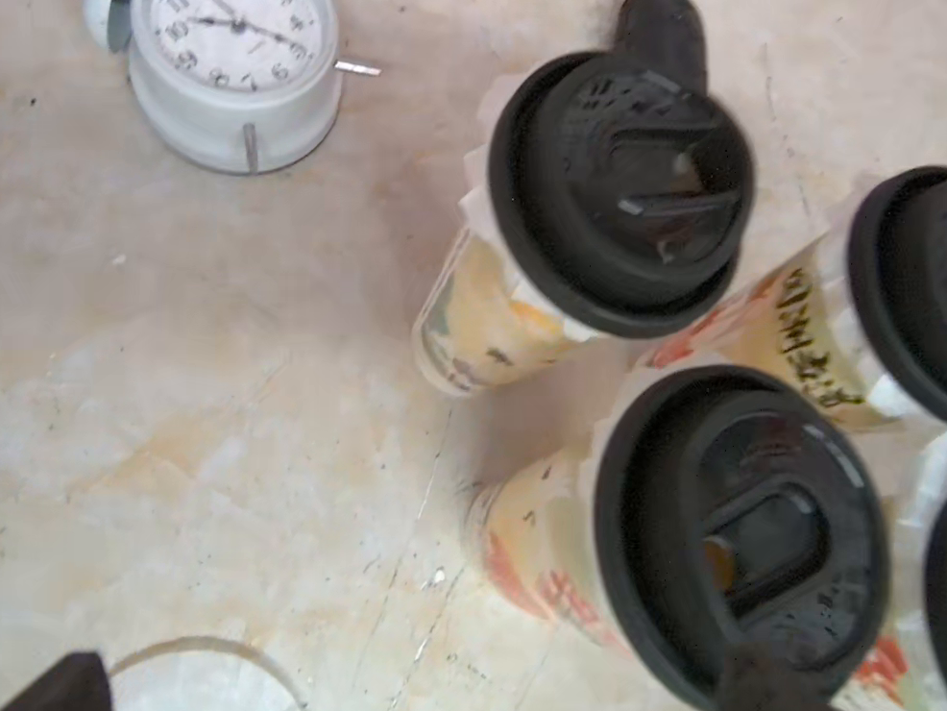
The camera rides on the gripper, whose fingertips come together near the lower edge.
The gripper is lined up with the white clock at pixel (x=233, y=41) once it moves 92 mm to the left and 56 mm up.
The axial distance from the jaws to the white clock at pixel (x=233, y=41) is 300 mm.
